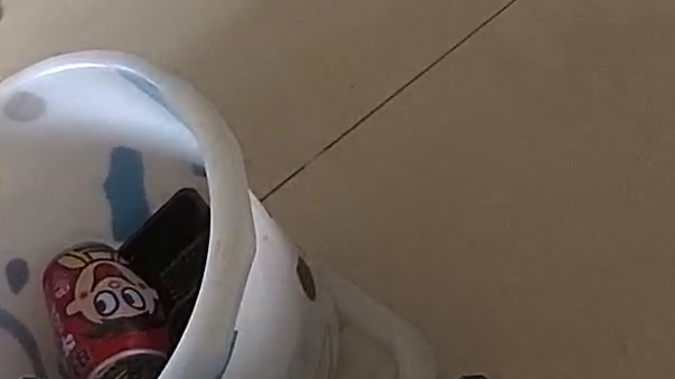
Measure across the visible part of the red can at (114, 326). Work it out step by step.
Real size ≈ 5.5 cm
Edges: (60, 346), (163, 310)
Apparent size = sqrt((163 - 60)^2 + (346 - 310)^2) = 109 px
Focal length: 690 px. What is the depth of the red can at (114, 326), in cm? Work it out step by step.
Distance = focal length * real size / apparent size = 690 * 5.5 / 109 = 34.8 cm
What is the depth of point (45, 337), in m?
0.378
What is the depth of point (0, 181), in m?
0.335
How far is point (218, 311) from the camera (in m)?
0.223
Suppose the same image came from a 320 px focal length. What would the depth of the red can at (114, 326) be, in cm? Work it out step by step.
Distance = focal length * real size / apparent size = 320 * 5.5 / 109 = 16.1 cm
